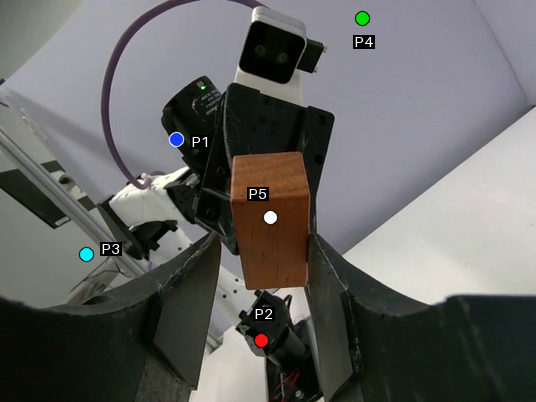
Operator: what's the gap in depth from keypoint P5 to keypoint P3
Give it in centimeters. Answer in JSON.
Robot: {"answer_cm": 193.8}
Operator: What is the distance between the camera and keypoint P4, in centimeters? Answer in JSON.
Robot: {"answer_cm": 75.1}
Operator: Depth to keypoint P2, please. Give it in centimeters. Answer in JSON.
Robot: {"answer_cm": 53.1}
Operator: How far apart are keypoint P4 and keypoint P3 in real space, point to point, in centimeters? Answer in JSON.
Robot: {"answer_cm": 207.3}
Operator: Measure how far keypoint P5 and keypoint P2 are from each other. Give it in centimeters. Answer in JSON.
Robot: {"answer_cm": 45.8}
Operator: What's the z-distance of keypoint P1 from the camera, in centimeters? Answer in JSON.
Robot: {"answer_cm": 33.0}
